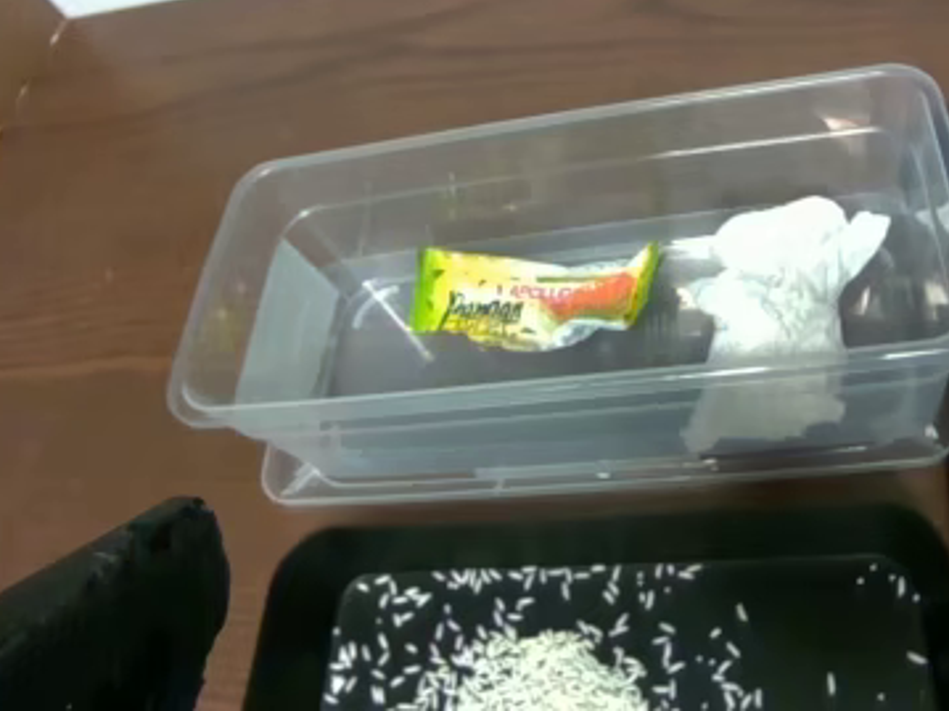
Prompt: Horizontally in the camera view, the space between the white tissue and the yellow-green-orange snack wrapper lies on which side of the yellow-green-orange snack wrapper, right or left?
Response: right

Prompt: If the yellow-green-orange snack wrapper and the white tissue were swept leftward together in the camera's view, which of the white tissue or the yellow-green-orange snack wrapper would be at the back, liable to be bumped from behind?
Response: the white tissue

